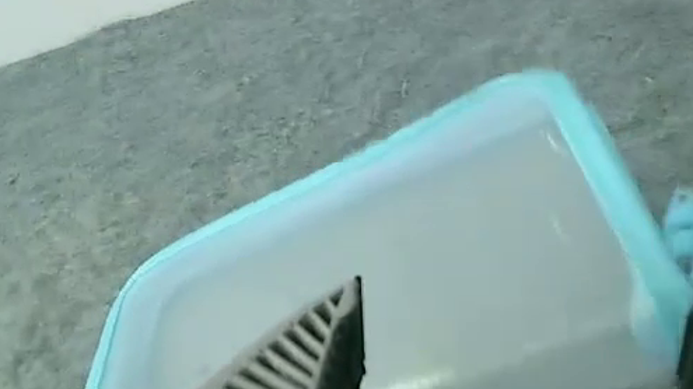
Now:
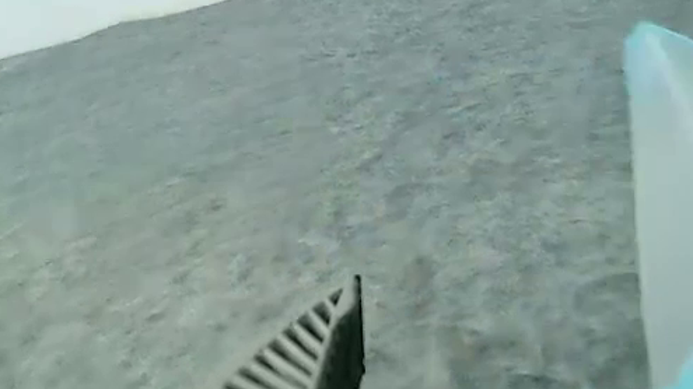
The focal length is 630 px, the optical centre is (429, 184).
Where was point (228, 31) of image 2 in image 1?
[218, 24]
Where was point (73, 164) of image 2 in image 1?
[86, 163]
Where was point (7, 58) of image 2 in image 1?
[11, 65]
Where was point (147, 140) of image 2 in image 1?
[152, 136]
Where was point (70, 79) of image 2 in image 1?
[73, 82]
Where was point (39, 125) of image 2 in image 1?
[50, 128]
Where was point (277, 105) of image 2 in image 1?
[271, 93]
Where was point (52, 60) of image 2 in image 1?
[54, 65]
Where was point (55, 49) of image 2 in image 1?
[55, 54]
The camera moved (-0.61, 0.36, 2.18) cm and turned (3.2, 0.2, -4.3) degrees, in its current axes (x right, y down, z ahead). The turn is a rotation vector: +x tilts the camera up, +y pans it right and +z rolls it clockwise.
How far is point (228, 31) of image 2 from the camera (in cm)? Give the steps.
Same point in image 1: (218, 24)
Lens distortion: small
Corrected for the turn = (218, 24) rotated by (-3.2, -0.2, 4.3) degrees = (229, 46)
Parallax in y = 46 - 31 = 15 px
Pixels from centre = 46 - 184 = -138 px
Depth = (focal length · move down - pixels from centre · move ahead) / parallax = (630 · 0.36 - (-138) · 2.18) / 15 = (226.8 - (-300.84)) / 15 = 527.64 / 15 = 35.2 cm
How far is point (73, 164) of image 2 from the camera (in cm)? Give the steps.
Same point in image 1: (86, 163)
Lens distortion: small
Corrected for the turn = (86, 163) rotated by (-3.2, -0.2, 4.3) degrees = (85, 172)
Parallax in x = 85 - 73 = 12 px
Pixels from centre = 85 - 429 = -344 px
Depth = (focal length · move right - pixels from centre · move ahead) / parallax = (630 · (-0.61) - (-344) · 2.18) / 12 = (-384.3 - (-749.92)) / 12 = 365.62 / 12 = 30.5 cm
